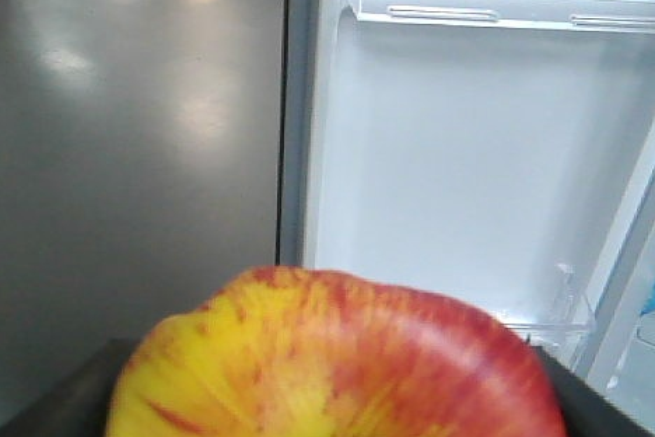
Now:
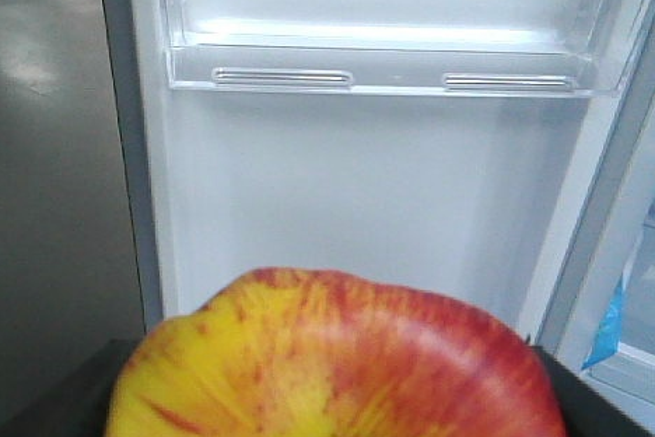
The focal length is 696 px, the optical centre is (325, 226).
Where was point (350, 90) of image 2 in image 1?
[496, 23]
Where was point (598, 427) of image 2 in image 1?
on the gripper
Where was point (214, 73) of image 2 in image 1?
[389, 9]
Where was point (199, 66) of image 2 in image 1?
[375, 3]
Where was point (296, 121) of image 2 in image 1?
[430, 60]
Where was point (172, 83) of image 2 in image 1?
[358, 14]
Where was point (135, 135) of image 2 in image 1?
[299, 68]
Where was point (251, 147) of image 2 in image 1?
[390, 83]
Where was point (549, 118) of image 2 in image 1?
[644, 62]
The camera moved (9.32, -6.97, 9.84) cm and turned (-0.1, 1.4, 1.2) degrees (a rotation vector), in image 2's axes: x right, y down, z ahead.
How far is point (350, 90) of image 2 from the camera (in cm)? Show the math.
In image 1: (496, 23)
Lens distortion: small
Without the rotation = (496, 23) rotated by (0.1, -1.4, -1.2) degrees = (474, 19)
Shift in x = 474 - 350 = 124 px
Pixels from centre = 474 - 325 = 149 px
Depth = (focal length * move right - pixels from centre * move ahead) / shift = (696 * 9.32 - 149 * 9.84) / 124 = (6486.72 - 1466.16) / 124 = 5020.56 / 124 = 40.5 cm
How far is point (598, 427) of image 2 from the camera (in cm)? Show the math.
In image 1: it moves with the camera, so can't triangulate
Depth by eye ≈ 8.9 cm
